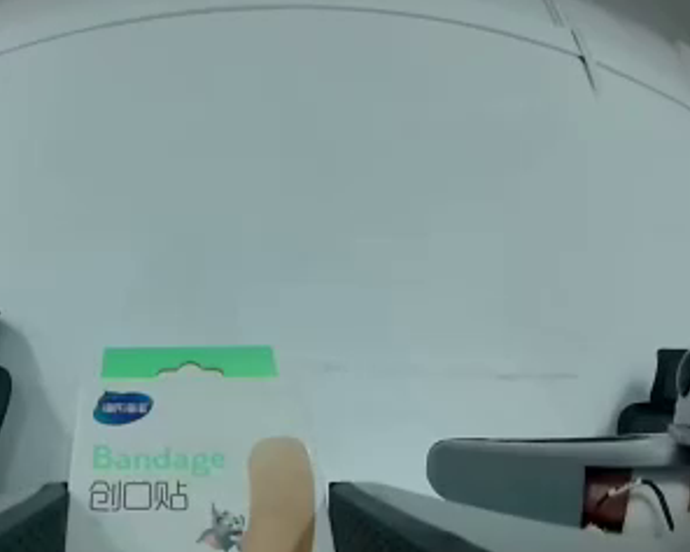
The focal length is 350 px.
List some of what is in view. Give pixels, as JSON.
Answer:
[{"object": "bandage box", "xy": [201, 546]}]

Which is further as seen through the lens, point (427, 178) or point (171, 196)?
point (427, 178)

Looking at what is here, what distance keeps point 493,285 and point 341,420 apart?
51.3cm

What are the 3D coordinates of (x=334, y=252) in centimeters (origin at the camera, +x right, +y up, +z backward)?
(-2.4, 5.7, -88.3)

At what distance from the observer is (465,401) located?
87.5 centimetres

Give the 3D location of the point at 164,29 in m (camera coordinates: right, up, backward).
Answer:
(-0.510, 0.839, -0.939)

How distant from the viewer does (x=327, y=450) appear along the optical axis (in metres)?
0.785

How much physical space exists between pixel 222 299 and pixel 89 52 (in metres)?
0.979

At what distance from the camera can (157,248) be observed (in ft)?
2.602

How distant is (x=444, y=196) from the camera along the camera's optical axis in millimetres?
979

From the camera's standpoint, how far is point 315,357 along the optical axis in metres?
0.822

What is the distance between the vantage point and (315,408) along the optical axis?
0.800 meters

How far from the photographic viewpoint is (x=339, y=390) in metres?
0.818

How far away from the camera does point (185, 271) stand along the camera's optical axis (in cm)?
79.7

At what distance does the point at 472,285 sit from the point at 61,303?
1069 mm

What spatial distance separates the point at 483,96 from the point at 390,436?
1.011 m

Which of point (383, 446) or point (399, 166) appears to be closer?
point (383, 446)
